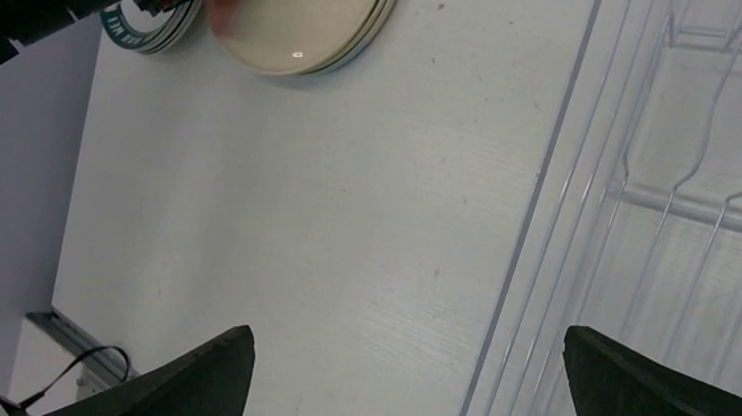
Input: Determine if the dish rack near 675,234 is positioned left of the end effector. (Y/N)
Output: N.
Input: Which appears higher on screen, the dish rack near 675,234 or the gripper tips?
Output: The dish rack near 675,234.
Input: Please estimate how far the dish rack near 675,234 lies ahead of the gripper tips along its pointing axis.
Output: 0.162 meters.
